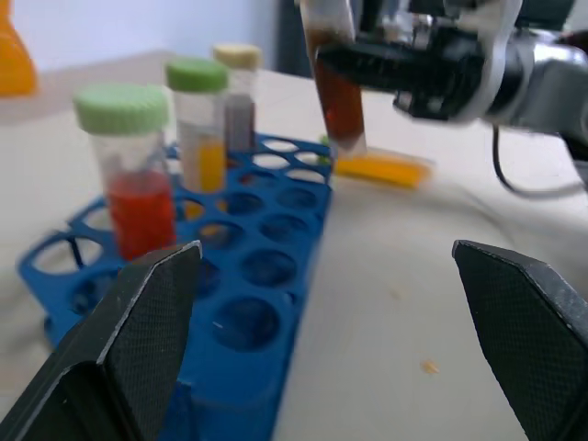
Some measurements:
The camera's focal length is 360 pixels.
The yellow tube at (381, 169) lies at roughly 360 mm from the camera.
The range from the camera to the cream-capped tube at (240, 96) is 261 mm.
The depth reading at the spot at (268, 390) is 121 mm.
